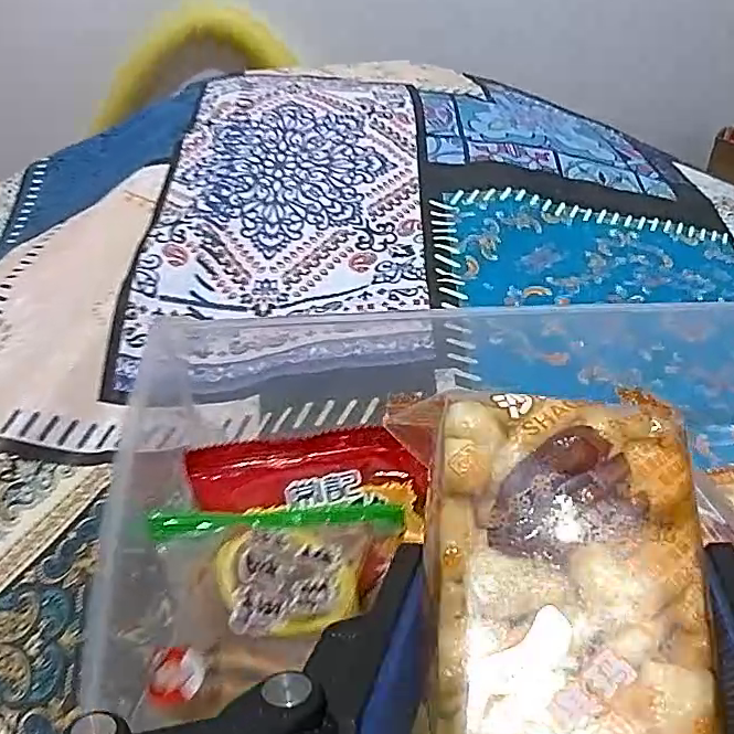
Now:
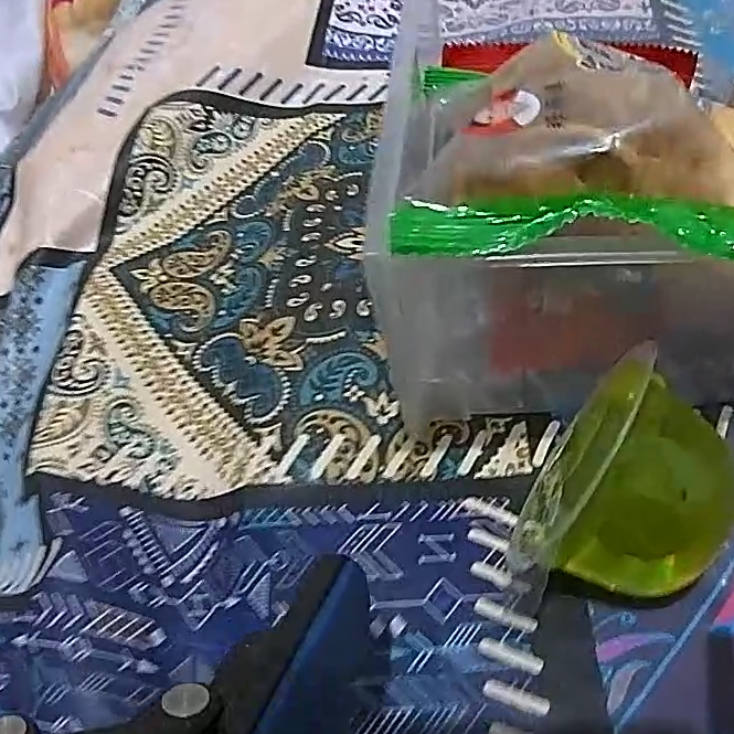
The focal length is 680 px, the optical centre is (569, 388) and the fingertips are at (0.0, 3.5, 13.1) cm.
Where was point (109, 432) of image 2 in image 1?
out of view
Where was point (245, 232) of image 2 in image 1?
[48, 601]
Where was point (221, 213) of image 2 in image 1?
[30, 573]
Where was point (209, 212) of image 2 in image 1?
[20, 570]
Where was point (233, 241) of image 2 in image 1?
[40, 609]
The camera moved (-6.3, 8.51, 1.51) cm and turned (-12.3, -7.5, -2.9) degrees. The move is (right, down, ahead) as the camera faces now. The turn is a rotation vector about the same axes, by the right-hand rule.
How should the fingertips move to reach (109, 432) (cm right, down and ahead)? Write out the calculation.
In image 1: out of view, so can't triangulate
Depth ≈ 16.7 cm
Right of the camera ≈ -13.6 cm
Down from the camera ≈ 1.3 cm
From the fingertips = (right, down, depth) − fingertips = (-13.6, 1.3, 16.7) − (0.0, 3.5, 13.1) = (-13.6, -2.2, 3.6) cm
Would closing now pinch that exact spot? no
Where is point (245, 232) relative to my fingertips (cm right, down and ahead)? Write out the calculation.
In image 1: (48, 601)
Lens distortion: too large to triangulate
Depth ≈ 22.4 cm
Right of the camera ≈ -11.9 cm
Down from the camera ≈ -5.7 cm
From the fingertips = (right, down, depth) − fingertips = (-11.9, -5.7, 22.4) − (0.0, 3.5, 13.1) = (-11.9, -9.2, 9.3) cm
Would closing now pinch that exact spot? no
